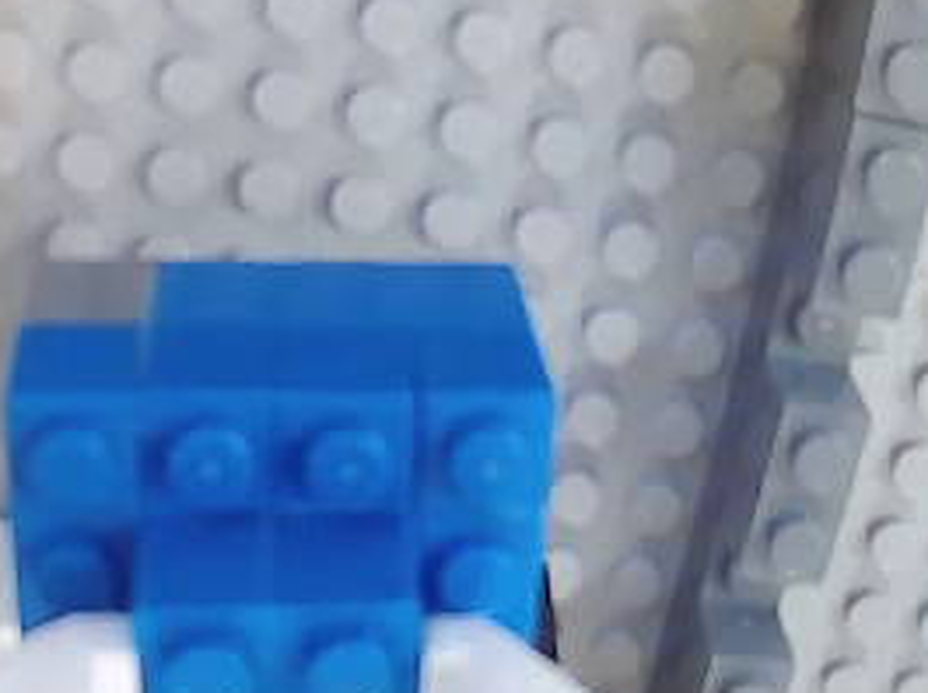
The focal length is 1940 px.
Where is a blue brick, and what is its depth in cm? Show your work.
Location: (274, 428)
Edges: (19, 544), (544, 544)
Apparent size = 544 - 19 = 525 px
Actual size ≈ 3.2 cm
Distance = focal length × actual size / apparent size = 1940 × 3.2 / 525 = 11.8 cm
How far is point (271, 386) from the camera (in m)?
0.113
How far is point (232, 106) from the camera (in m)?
0.168
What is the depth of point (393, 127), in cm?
16.6
